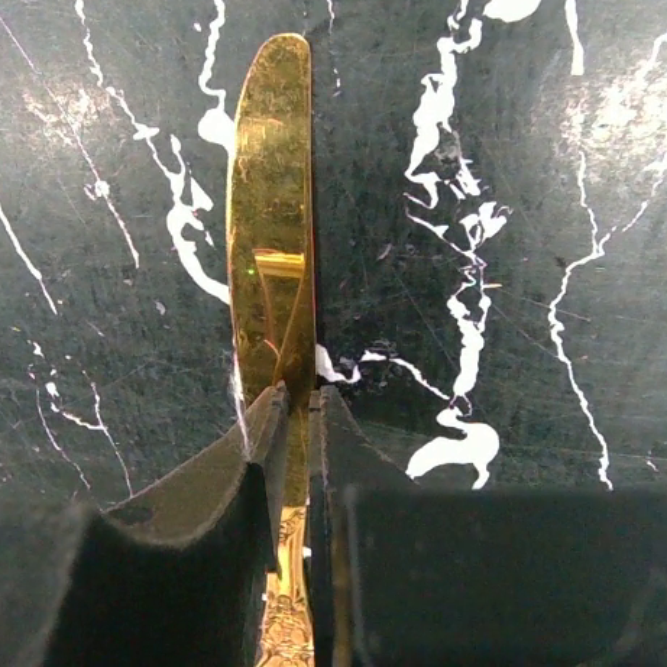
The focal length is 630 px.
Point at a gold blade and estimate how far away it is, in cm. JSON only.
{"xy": [269, 222], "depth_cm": 12.7}
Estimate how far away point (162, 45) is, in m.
0.11
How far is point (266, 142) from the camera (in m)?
0.12
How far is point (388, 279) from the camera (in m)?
0.13
